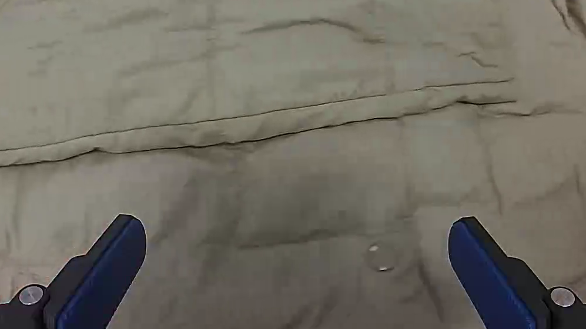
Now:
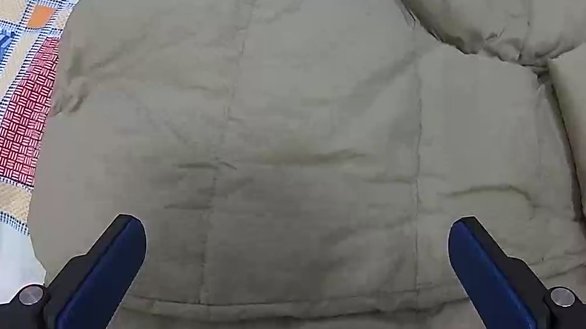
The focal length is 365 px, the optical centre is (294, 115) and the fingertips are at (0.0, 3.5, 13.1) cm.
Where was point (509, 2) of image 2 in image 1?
out of view
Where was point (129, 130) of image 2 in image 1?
[5, 42]
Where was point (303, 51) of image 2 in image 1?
out of view
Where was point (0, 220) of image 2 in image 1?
out of view
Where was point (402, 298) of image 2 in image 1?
[204, 129]
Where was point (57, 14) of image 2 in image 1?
out of view
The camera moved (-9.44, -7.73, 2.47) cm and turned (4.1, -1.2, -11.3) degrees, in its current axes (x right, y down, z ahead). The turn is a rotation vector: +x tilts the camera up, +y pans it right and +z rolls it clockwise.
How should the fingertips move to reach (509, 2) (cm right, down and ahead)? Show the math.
Match in image 1: out of view, so can't triangulate
Depth ≈ 22.8 cm
Right of the camera ≈ 15.9 cm
Down from the camera ≈ -8.4 cm
Offset = (right, down, depth) - fingertips = (15.9, -8.4, 22.8) - (0.0, 3.5, 13.1) = (15.9, -11.9, 9.7) cm
Between the fingers? no
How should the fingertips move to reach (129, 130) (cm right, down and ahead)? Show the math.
Match in image 1: (5, 42)
Lens distortion: too large to triangulate
Depth ≈ 16.1 cm
Right of the camera ≈ -7.8 cm
Down from the camera ≈ 0.7 cm
Offset = (right, down, depth) - fingertips = (-7.8, 0.7, 16.1) - (0.0, 3.5, 13.1) = (-7.8, -2.8, 3.0) cm
Between the fingers? no
